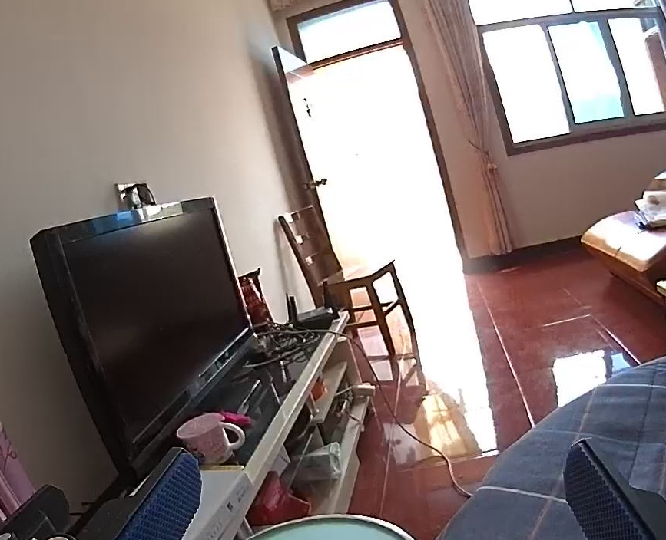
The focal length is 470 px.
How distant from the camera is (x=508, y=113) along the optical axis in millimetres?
3454

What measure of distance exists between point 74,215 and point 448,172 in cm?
299.3

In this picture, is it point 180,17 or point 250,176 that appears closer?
point 180,17

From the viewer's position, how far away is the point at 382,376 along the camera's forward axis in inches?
90.38

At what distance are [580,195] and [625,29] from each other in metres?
1.605

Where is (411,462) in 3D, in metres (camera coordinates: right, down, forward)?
(0.256, 0.644, 1.481)

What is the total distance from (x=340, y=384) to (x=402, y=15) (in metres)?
3.026

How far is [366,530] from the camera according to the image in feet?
1.273

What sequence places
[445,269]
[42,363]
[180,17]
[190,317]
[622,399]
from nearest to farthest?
1. [622,399]
2. [42,363]
3. [190,317]
4. [180,17]
5. [445,269]

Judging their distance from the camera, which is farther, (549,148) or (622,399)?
(549,148)

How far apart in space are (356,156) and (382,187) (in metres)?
0.328

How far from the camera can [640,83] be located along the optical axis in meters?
3.180

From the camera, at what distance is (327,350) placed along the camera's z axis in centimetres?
145.4

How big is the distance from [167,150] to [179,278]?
0.664 metres

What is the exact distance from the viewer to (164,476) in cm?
9.6

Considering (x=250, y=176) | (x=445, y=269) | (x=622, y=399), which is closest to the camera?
(x=622, y=399)

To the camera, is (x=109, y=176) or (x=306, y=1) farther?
(x=306, y=1)

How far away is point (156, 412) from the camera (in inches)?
36.61

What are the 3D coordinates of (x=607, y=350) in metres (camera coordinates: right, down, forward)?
(1.181, 0.328, 1.788)

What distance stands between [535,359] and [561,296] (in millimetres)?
836

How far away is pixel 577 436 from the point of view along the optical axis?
384mm

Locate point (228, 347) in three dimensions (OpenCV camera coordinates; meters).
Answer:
(-0.305, 0.219, 1.346)

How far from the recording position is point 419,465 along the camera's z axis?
4.813 feet
